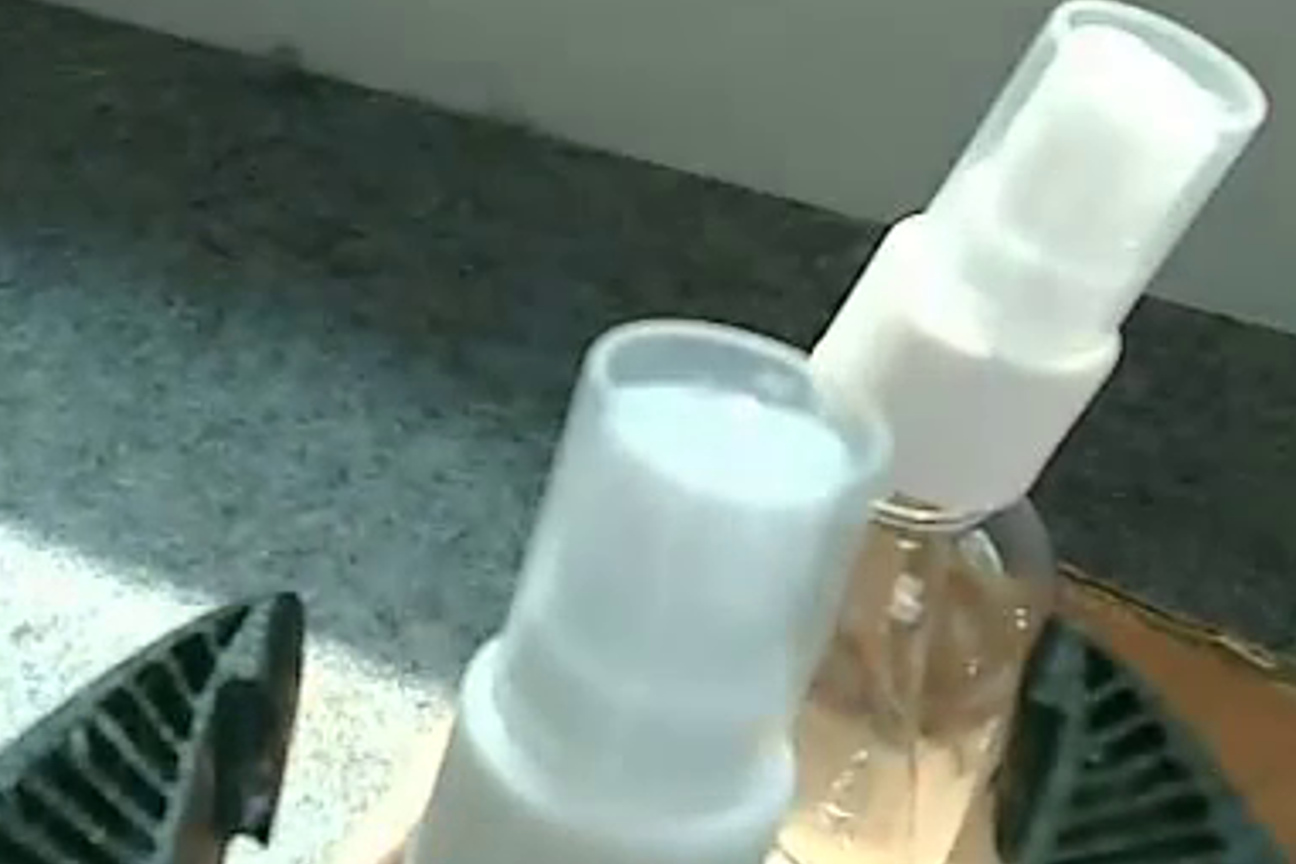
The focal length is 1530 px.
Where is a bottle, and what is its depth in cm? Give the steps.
Position in the image: (991, 301)
Edge pixels: (814, 351), (1053, 450)
Size in pixels = sqrt((1053 - 814)**2 + (450 - 351)**2) = 259 px
Actual size ~ 2.2 cm
Depth = focal length * actual size / size in pixels = 1530 * 2.2 / 259 = 13.0 cm
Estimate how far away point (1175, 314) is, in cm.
33.5
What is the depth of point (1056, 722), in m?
0.110
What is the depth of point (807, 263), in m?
0.343
